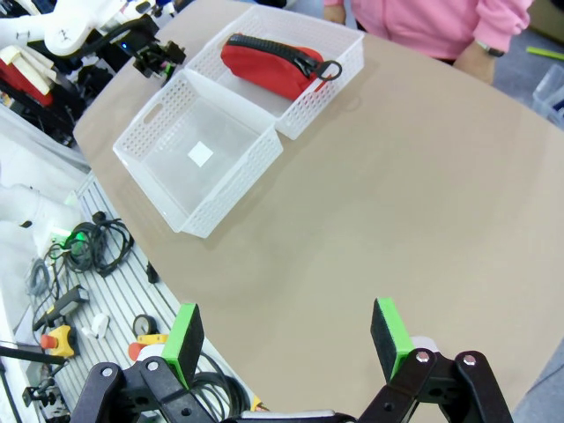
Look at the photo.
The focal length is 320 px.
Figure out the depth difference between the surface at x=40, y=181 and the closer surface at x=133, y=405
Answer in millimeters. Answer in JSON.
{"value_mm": 1447}

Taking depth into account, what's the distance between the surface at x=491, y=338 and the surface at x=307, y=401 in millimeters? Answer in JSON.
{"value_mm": 245}

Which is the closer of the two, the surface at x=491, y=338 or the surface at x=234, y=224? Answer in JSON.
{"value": "surface at x=491, y=338"}

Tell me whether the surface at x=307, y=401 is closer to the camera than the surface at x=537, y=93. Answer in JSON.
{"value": true}

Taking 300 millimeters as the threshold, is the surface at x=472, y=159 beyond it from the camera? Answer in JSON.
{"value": true}

